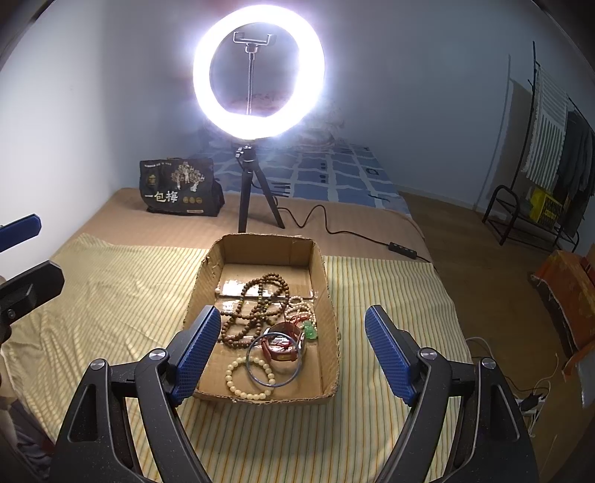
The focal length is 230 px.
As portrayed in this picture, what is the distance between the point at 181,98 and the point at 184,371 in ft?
3.863

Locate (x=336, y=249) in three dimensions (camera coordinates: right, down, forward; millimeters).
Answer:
(90, 4, 471)

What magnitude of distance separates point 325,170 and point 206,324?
0.901 meters

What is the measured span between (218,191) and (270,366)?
1.422 ft

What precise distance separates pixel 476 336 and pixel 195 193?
1.086 m

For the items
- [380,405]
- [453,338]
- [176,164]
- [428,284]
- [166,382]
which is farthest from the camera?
[176,164]

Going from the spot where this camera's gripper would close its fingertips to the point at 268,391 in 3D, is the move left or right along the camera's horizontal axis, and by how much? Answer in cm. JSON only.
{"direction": "left", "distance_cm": 2.9}

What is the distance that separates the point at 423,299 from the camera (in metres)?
0.355

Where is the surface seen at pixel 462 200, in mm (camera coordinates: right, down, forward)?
(1471, -400, 1554)

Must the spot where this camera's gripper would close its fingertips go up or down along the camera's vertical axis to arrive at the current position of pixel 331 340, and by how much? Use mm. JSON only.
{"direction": "down", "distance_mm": 73}

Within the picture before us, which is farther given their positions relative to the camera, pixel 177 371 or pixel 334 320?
pixel 334 320

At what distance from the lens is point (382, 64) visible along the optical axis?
1089 mm

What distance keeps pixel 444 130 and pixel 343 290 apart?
167.4cm

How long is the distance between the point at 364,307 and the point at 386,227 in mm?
286

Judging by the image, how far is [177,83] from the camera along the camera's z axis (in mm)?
753

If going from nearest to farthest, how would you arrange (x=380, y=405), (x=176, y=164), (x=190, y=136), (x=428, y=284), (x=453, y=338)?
1. (x=380, y=405)
2. (x=453, y=338)
3. (x=428, y=284)
4. (x=176, y=164)
5. (x=190, y=136)

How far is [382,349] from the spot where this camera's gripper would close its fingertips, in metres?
0.057

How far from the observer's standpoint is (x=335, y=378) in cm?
20.1

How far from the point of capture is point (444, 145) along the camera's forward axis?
1.343m

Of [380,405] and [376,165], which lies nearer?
[380,405]

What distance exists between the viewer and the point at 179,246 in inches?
17.59

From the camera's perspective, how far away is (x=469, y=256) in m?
1.038

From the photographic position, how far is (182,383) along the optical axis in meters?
0.063

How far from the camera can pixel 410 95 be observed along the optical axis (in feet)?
3.895

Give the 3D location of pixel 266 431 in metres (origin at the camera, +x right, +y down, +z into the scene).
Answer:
(-0.030, 0.208, 0.194)

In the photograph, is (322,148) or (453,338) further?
(322,148)

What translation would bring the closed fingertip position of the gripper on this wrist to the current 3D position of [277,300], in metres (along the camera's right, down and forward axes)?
(-0.025, 0.046, 0.216)
